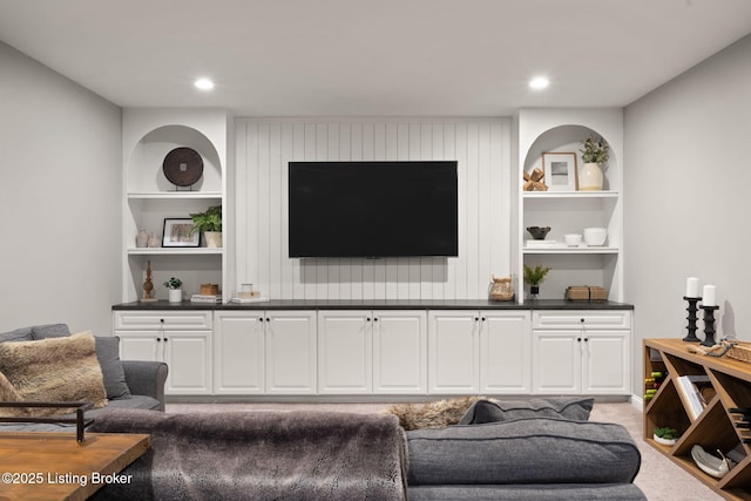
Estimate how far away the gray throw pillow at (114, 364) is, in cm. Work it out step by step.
Opposite edges: (105, 336), (118, 398)
Real size ≈ 37.1 cm
Size in pixels = √((118 − 105)² + (398 − 336)²) = 63 px
Focal length ≈ 550 px
Depth = focal length × real size / size in pixels = 550 × 37.1 / 63 = 323.9 cm
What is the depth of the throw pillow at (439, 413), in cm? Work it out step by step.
Opposite edges: (388, 410), (479, 399)
Real size ≈ 27.7 cm
Size in pixels = √((479 − 388)² + (410 − 399)²) = 92 px
Depth = focal length × real size / size in pixels = 550 × 27.7 / 92 = 165.6 cm
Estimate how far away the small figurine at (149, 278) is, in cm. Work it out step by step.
Opposite edges: (147, 260), (149, 300)
Real size ≈ 37.2 cm
Size in pixels = √((149 − 147)² + (300 − 260)²) = 40 px
Depth = focal length × real size / size in pixels = 550 × 37.2 / 40 = 511.5 cm
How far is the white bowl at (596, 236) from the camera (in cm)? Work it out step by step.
Opposite edges: (583, 236), (607, 236)
Real size ≈ 21.7 cm
Size in pixels = 607 − 583 = 24 px
Depth = focal length × real size / size in pixels = 550 × 21.7 / 24 = 497.3 cm
